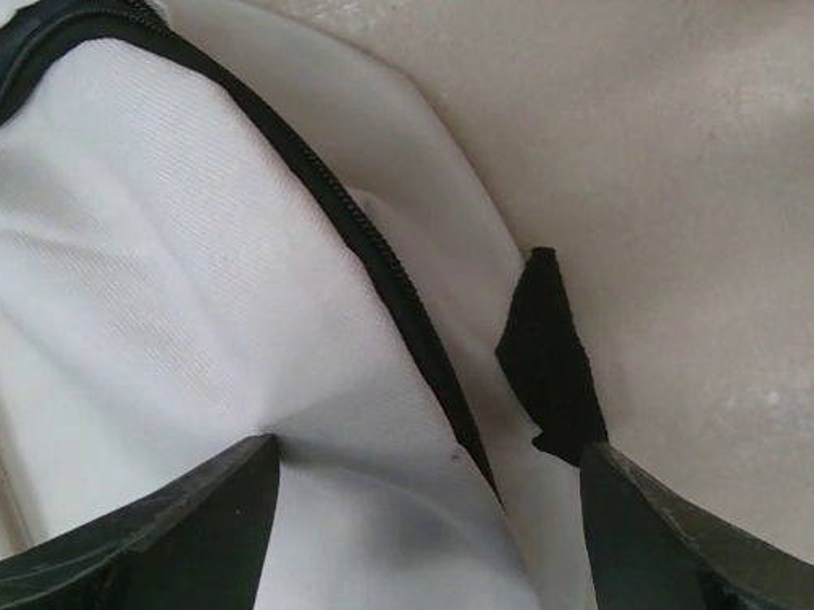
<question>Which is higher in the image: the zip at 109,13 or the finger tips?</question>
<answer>In the image, the zip at 109,13 appears higher than the finger tips.</answer>
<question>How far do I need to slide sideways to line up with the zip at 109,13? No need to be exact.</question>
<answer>Probably 8cm to the left.</answer>
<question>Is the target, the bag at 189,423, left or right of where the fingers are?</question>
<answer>Left, as far as I can tell.</answer>
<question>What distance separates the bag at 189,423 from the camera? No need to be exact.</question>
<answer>17cm.</answer>
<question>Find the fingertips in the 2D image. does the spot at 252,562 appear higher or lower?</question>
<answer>In the 2D image, the spot at 252,562 appears lower than the fingertips.</answer>
